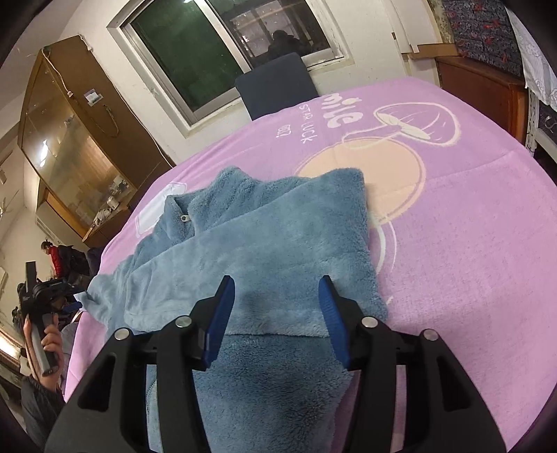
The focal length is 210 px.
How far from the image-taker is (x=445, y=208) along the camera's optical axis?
14.0 cm

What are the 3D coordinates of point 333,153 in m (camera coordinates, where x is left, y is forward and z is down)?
(-0.076, 0.267, -0.099)

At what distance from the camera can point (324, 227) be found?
6.11 inches

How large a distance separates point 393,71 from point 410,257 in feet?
4.04

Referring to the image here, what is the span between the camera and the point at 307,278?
13.8 centimetres

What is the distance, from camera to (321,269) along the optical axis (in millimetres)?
137

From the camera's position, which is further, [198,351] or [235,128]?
[235,128]

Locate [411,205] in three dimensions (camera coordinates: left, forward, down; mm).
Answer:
(-118, 161, -20)

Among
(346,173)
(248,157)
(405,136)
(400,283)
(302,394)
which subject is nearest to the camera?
(302,394)

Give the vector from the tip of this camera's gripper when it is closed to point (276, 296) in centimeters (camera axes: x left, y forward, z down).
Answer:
(0.1, 1.2, 1.0)

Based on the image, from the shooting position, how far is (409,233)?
146 millimetres

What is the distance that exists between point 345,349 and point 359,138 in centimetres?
27.5

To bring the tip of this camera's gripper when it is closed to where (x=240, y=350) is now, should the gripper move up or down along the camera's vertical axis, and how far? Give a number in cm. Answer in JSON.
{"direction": "down", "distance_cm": 4.5}

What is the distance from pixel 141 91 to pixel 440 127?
1582mm

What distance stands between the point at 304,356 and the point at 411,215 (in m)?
0.14

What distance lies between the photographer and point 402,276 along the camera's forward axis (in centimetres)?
12.9

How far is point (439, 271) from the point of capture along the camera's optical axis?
0.12m

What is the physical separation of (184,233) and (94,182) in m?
1.98

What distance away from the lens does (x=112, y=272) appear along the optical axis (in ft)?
1.24

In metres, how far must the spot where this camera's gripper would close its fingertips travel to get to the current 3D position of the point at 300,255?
0.03

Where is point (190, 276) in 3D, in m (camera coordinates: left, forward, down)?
(0.084, 0.198, 0.048)

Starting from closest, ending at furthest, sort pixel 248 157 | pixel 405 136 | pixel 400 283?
pixel 400 283 → pixel 405 136 → pixel 248 157

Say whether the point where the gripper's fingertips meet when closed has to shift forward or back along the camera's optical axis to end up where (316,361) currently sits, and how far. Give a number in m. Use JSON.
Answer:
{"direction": "back", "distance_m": 0.022}

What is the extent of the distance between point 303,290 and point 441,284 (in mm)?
97

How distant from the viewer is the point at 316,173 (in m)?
0.25

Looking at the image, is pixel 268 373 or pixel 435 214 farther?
pixel 435 214
